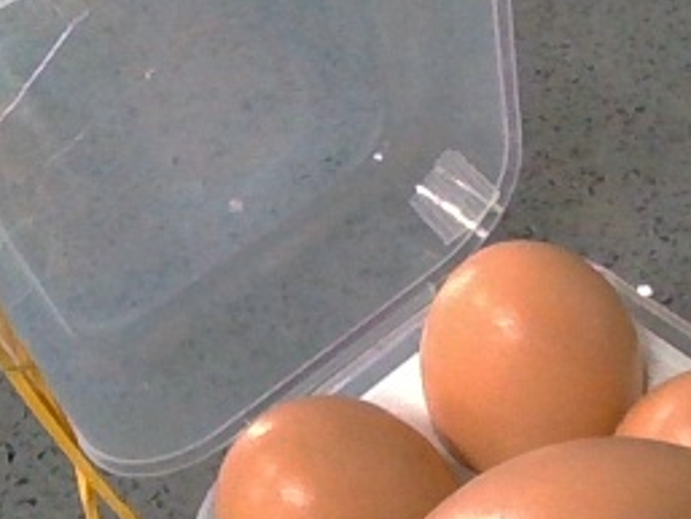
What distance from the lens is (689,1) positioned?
1.110 feet

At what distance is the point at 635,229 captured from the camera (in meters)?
0.271

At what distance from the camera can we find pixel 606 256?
0.876ft

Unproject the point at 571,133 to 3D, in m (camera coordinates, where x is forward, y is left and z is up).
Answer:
(0.306, -0.065, 0.036)

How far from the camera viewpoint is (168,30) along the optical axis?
181 mm

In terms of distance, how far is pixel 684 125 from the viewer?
29.6cm

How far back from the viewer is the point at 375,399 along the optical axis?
210mm

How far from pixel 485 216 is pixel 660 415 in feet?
0.245

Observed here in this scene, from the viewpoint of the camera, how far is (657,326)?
0.198m

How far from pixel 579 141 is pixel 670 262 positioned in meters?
0.056

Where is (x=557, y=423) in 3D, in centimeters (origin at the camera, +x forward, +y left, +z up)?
(17.9, -3.6, -2.8)

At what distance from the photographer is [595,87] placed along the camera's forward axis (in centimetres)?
31.9

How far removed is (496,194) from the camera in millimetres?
223

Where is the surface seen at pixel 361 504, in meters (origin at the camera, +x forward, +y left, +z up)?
(0.167, -0.003, -0.039)
